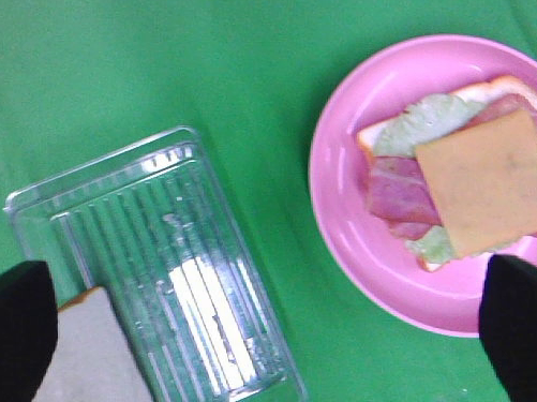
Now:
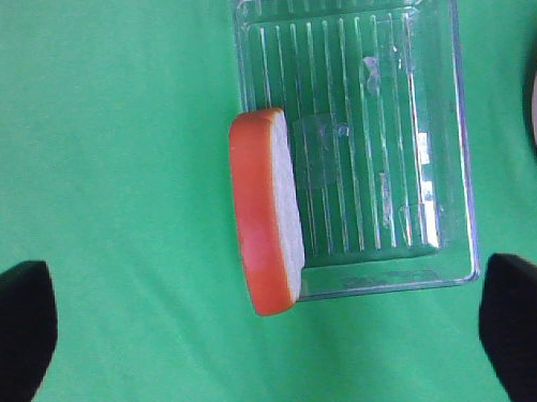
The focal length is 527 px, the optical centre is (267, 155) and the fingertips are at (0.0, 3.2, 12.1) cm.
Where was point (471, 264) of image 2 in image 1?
[299, 390]
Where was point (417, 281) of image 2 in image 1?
out of view
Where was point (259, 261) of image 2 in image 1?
out of view
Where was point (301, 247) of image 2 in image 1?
out of view
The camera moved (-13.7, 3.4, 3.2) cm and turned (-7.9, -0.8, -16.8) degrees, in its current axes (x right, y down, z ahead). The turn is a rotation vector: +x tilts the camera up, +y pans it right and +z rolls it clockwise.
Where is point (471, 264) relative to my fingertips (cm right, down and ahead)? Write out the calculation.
Match in image 1: (299, 390)
Lens distortion: small
With the camera's turn undone = (299, 390) rotated by (7.9, 0.8, 16.8) degrees = (249, 309)
Shift in x = 249 - 471 = -222 px
Pixels from centre = 249 - 267 = -18 px
Depth = (focal length * move right - pixels from centre * move ahead) / shift = (527 * (-13.7) - (-18) * 3.2) / (-222) = (-7219.9 - (-57.6)) / (-222) = -7162.3 / (-222) = 32.3 cm
Right of the camera ≈ 12.3 cm
Down from the camera ≈ 6.6 cm
Offset = (right, down, depth) - fingertips = (12.3, 6.6, 32.3) - (0.0, 3.2, 12.1) = (12.3, 3.4, 20.2) cm
Would closing now pinch that exact spot? no
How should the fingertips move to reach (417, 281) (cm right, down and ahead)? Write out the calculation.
Match in image 1: out of view, so can't triangulate
Depth ≈ 32.3 cm
Right of the camera = (x - centre x) * depth / focal length = (417 - 267) * 32.3 / 527 = 9.2 cm
Down from the camera = (y - centre y) * depth / focal length = (281 - 155) * 32.3 / 527 = 7.7 cm
Offset = (right, down, depth) - fingertips = (9.2, 7.7, 32.3) - (0.0, 3.2, 12.1) = (9.2, 4.5, 20.2) cm
Would closing now pinch that exact spot? no
